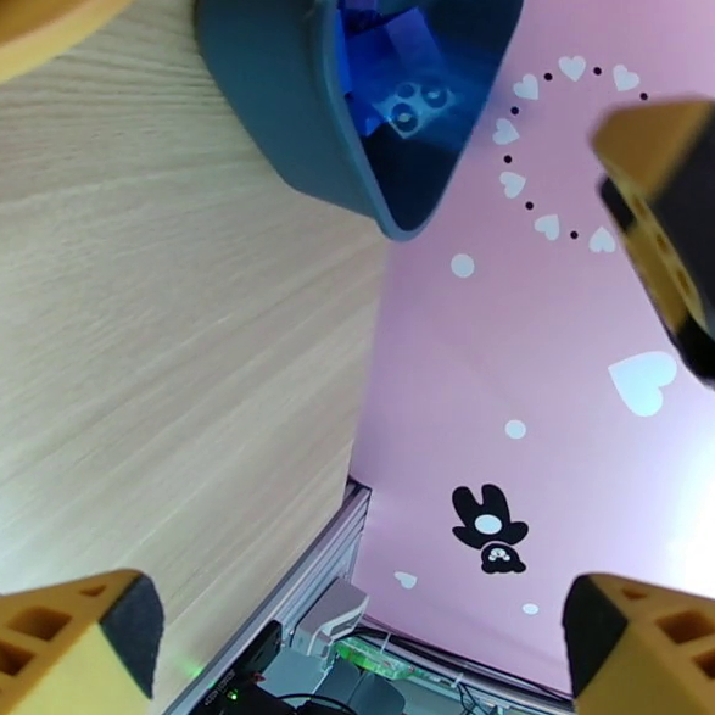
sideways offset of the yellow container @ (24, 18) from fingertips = Left: 55 millimetres
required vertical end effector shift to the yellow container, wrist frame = Up: 108 millimetres
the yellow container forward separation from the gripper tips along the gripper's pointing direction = 13 millimetres
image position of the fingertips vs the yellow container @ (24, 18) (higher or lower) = Lower
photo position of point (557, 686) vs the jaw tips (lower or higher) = Lower
